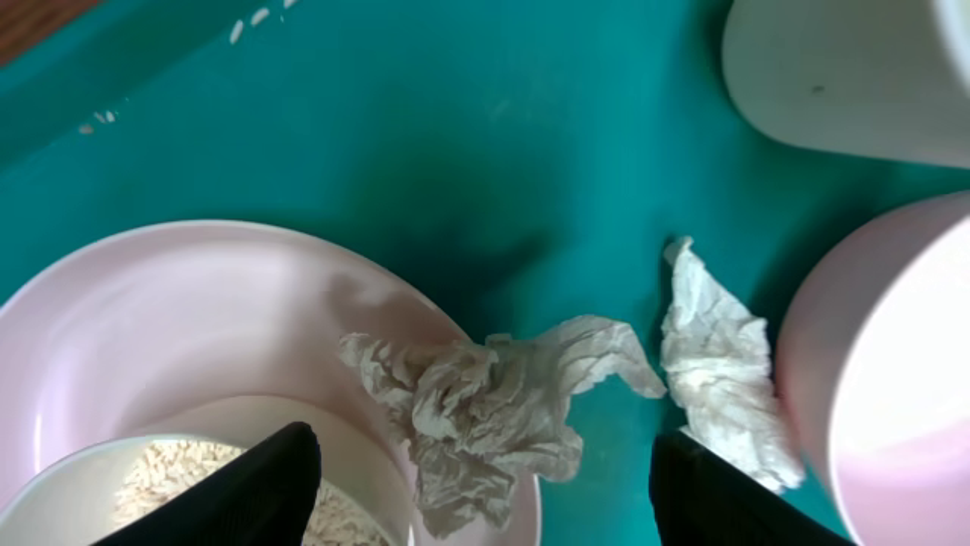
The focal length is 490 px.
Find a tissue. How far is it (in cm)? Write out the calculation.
Location: (473, 396)
Endpoints: (408, 440), (631, 327)
Apparent size = √((631 − 408)² + (440 − 327)²) = 250 px
True size ≈ 6.9 cm
Distance from the camera = focal length × true size / apparent size = 490 × 6.9 / 250 = 13.5 cm
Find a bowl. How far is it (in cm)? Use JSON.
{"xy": [873, 372], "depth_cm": 15.8}
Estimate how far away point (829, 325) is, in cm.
12.6
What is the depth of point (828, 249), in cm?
15.5
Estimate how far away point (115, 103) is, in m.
0.151
